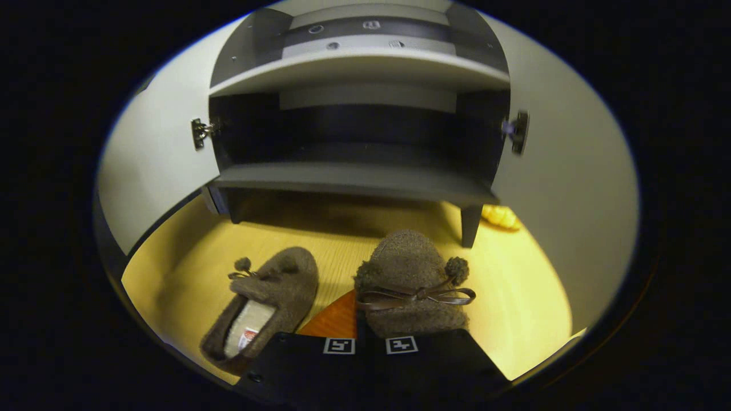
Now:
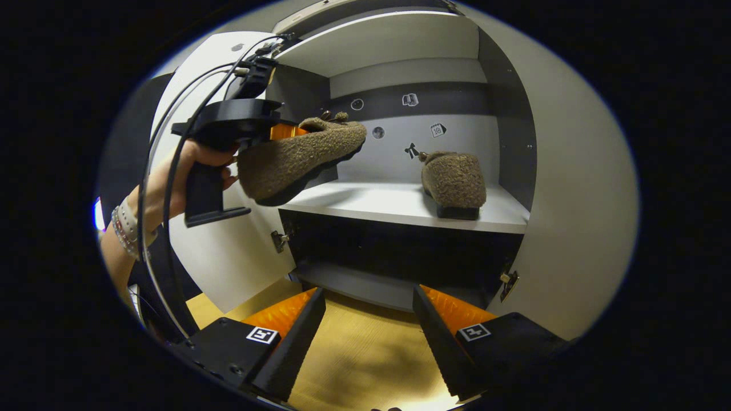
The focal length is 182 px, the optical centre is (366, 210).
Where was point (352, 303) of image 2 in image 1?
[293, 224]
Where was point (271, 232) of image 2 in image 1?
[192, 121]
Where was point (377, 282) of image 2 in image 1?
[328, 169]
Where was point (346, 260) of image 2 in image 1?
[284, 159]
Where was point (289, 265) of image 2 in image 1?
[209, 169]
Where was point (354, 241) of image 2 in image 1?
[293, 148]
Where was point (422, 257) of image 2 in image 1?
[380, 152]
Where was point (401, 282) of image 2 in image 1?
[361, 167]
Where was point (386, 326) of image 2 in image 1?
[347, 246]
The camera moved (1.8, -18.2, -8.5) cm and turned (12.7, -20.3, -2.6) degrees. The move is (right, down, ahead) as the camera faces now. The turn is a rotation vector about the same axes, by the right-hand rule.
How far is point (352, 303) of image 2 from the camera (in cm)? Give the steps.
Match in image 1: (293, 224)
Lens distortion: too large to triangulate
Estimated depth ≈ 43.3 cm
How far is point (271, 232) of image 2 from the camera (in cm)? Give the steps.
Match in image 1: (192, 121)
Lens distortion: too large to triangulate
Estimated depth ≈ 36.2 cm
